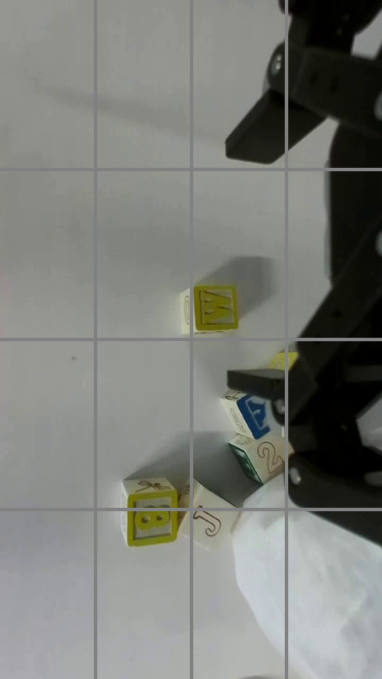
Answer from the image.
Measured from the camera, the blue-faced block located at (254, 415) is 250 millimeters away.
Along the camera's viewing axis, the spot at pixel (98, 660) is 243 millimeters out.
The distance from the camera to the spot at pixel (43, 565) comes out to 237 millimeters.
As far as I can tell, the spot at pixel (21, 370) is 239 millimeters from the camera.
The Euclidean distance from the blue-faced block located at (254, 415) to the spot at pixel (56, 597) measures 165 millimeters.
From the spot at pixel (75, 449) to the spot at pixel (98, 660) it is 132 millimeters.
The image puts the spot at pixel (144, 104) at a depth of 271 millimeters.
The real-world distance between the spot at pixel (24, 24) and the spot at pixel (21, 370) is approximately 221 millimeters.
